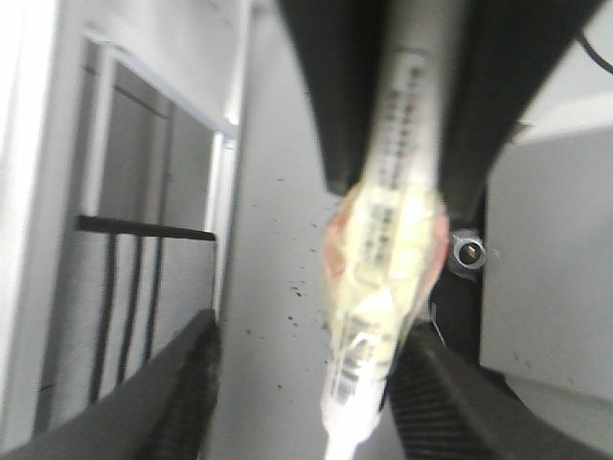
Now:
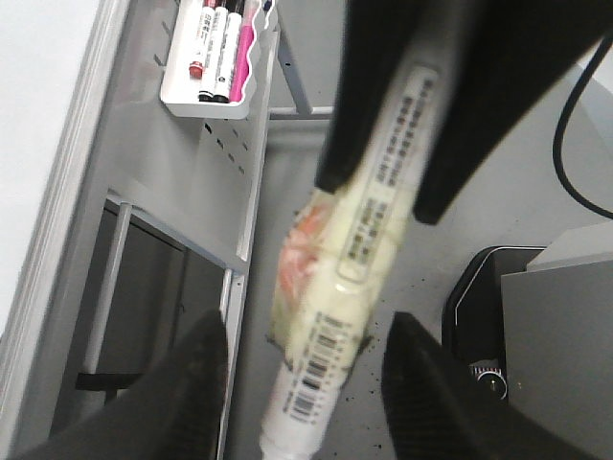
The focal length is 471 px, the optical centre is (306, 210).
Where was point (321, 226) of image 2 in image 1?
moved
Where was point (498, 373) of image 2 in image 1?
[478, 242]
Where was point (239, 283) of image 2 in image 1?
[230, 147]
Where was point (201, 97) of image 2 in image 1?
out of view
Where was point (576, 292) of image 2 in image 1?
[564, 160]
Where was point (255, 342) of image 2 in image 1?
[242, 211]
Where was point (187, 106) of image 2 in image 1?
out of view
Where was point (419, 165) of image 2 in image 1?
moved
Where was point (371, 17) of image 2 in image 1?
moved
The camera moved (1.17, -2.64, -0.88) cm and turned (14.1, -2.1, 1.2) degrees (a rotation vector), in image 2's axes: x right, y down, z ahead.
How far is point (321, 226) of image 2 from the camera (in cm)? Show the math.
Match in image 1: it moved, so can't triangulate
Estimated depth ≈ 9.9 cm
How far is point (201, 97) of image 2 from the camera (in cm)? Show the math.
Match in image 1: out of view, so can't triangulate
Estimated depth ≈ 46.2 cm
